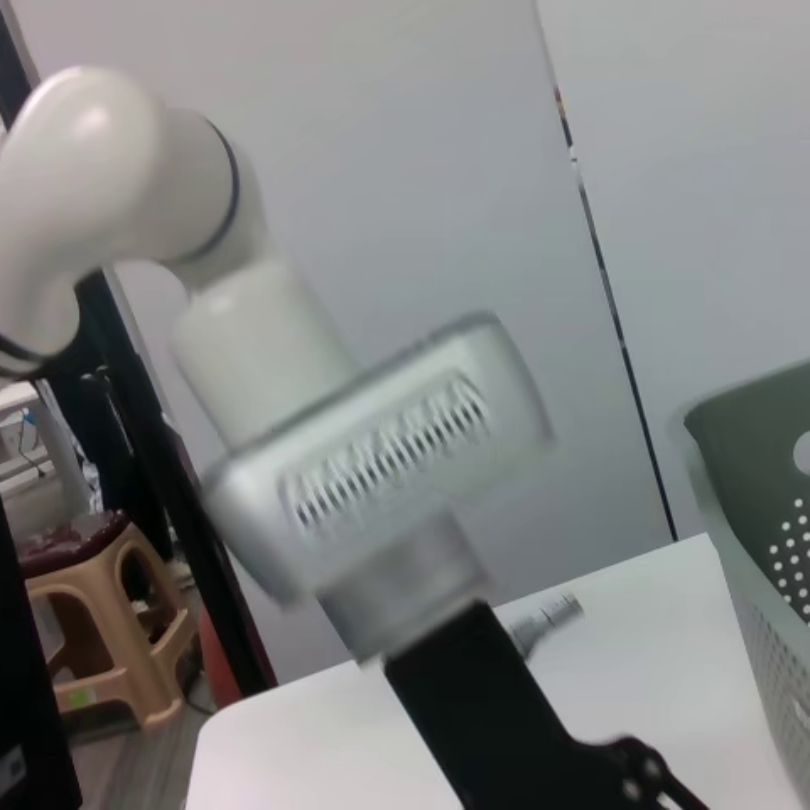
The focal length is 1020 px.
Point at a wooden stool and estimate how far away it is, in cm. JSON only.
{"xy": [125, 653], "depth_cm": 254.5}
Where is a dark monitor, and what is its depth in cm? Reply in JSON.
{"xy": [9, 758], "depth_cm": 88.1}
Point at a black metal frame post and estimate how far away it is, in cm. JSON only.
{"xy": [9, 83], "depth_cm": 125.5}
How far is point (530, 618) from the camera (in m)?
0.79
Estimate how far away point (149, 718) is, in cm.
258.9
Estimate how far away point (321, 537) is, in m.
0.34
